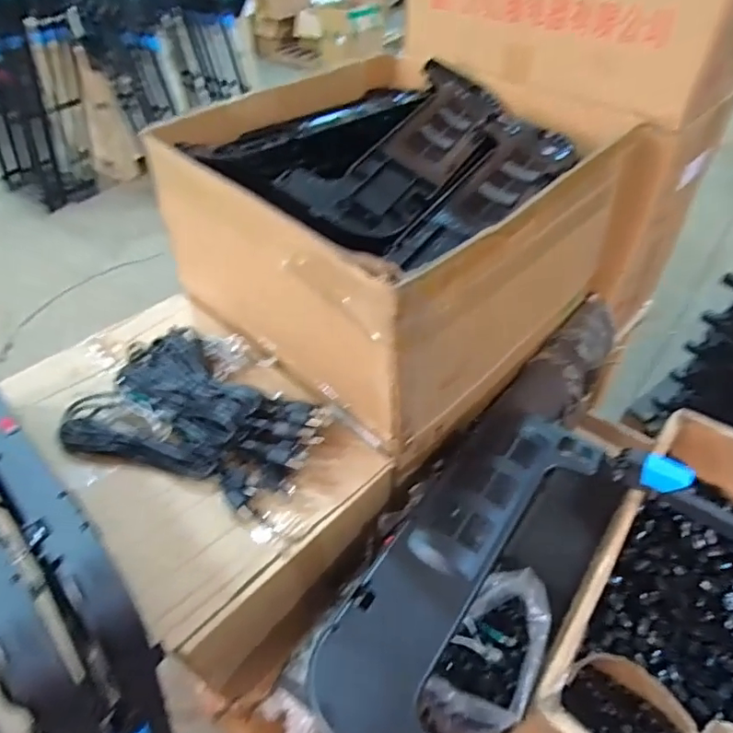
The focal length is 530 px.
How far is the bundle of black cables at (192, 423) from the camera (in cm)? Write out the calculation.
Opposite edges: (70, 404), (257, 517)
Real size ≈ 30.9 cm
Size in pixels = √((257 - 70)² + (517 - 404)²) = 218 px
Depth = focal length · real size / size in pixels = 530 · 30.9 / 218 = 75.1 cm
